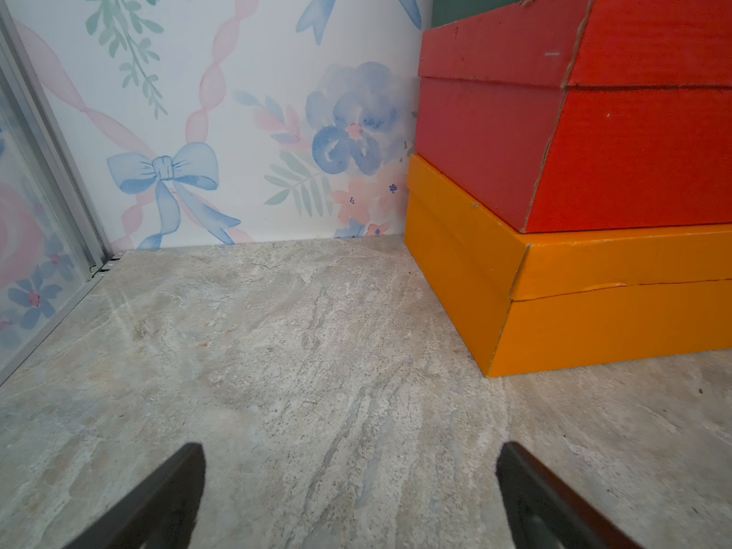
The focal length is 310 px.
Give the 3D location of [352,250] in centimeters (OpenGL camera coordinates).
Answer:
(-2.0, 3.1, -43.2)

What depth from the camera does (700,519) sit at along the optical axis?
0.594 ft

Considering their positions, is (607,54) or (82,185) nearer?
(607,54)

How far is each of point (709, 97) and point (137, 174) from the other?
0.541 m

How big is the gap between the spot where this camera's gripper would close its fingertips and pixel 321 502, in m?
0.115

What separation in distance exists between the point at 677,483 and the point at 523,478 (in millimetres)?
202

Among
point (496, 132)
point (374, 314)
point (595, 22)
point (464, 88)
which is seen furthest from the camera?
point (374, 314)

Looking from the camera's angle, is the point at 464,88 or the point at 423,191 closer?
the point at 464,88

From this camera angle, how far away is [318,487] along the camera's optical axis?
0.606 ft

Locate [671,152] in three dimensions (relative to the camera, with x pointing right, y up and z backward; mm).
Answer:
(177, 66, -188)

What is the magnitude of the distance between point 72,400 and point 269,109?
354 millimetres

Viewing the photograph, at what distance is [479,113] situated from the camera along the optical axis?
24.3cm

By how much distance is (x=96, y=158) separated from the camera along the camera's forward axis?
38.5 centimetres

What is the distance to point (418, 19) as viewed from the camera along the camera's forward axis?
38.5cm

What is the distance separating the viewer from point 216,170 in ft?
1.378

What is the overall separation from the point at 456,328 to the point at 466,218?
0.328ft

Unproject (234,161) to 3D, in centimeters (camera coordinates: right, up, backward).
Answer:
(-18.2, 14.5, -41.9)

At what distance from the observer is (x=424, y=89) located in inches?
13.86

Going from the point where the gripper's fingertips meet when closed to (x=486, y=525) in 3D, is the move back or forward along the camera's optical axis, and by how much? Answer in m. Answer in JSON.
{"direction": "forward", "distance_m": 0.079}

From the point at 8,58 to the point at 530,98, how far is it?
1.648 feet

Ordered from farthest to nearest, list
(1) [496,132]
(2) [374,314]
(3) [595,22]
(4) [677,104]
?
(2) [374,314], (1) [496,132], (4) [677,104], (3) [595,22]

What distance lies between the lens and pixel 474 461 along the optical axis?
20.1cm

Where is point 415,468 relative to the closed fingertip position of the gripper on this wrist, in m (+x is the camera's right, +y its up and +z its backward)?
(0.035, -0.064, -0.102)

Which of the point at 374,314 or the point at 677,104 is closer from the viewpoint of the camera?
the point at 677,104

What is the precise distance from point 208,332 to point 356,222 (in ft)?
0.893

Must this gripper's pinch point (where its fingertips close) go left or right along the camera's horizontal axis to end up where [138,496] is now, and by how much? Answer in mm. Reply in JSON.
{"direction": "left", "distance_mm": 48}

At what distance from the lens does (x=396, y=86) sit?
0.416m
